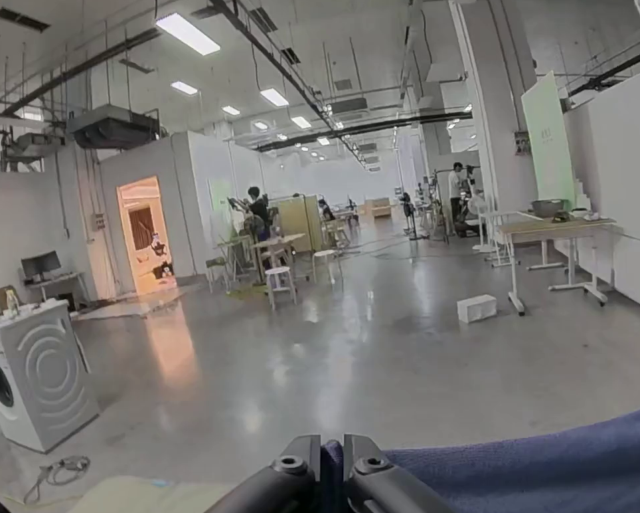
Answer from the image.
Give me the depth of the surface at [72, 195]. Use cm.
628.6 centimetres
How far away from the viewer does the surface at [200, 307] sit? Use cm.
512.1 centimetres
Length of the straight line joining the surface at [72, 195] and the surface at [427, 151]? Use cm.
685.9 centimetres
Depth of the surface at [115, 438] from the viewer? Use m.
1.923 metres
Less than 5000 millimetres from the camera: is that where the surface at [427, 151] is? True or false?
False
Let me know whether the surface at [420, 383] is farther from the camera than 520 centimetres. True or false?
False
